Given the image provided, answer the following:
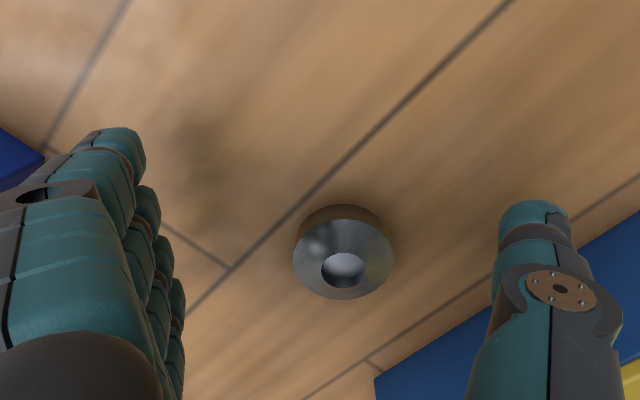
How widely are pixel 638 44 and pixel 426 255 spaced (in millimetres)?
150

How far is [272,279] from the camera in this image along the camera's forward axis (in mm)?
236

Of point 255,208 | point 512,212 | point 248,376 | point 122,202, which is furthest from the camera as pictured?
point 248,376

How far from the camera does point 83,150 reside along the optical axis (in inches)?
4.94

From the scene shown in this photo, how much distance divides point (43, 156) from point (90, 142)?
9.2cm

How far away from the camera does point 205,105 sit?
18.2 cm

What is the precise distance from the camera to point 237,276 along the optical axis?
236 millimetres

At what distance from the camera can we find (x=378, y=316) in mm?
251

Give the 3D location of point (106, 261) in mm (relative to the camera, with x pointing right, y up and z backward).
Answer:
(-40, -11, -65)

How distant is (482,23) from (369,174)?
91 mm

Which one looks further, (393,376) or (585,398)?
(393,376)

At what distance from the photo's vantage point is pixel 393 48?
0.168 m

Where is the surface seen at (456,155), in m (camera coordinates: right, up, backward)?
(0.076, 0.025, -0.193)

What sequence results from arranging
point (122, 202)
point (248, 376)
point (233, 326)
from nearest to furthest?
point (122, 202), point (233, 326), point (248, 376)

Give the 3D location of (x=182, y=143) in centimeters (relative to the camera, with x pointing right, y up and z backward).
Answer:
(-7.6, 3.1, -19.2)

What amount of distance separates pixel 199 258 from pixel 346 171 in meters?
0.114

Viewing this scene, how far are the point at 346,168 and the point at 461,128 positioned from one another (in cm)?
6.5

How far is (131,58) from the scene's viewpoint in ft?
0.564

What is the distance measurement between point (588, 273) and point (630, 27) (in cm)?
12.6

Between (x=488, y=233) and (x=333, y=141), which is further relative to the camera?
(x=488, y=233)

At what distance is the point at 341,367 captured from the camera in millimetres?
278

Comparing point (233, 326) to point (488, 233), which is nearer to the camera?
point (488, 233)

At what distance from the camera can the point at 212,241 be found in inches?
8.76
